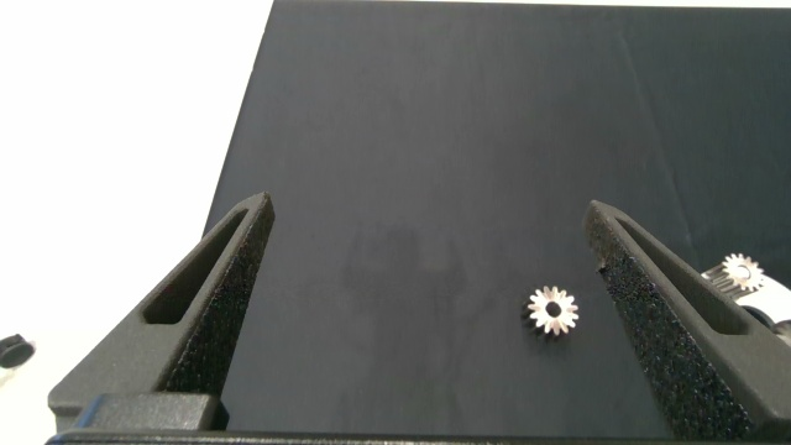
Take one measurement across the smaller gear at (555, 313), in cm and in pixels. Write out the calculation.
Physical size ≈ 4.8 cm
Edges: (535, 294), (570, 327)
Apparent size = √((570 − 535)² + (327 − 294)²) = 48 px
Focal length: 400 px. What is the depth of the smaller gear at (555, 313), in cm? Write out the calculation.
Depth = focal length × physical size ÷ apparent size = 400 × 4.8 ÷ 48 = 40.0 cm
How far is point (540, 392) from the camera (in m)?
0.396
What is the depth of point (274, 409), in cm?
39.0
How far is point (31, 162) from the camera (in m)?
0.529
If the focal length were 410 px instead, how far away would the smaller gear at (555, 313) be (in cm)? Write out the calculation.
Depth = focal length × physical size ÷ apparent size = 410 × 4.8 ÷ 48 = 41.0 cm
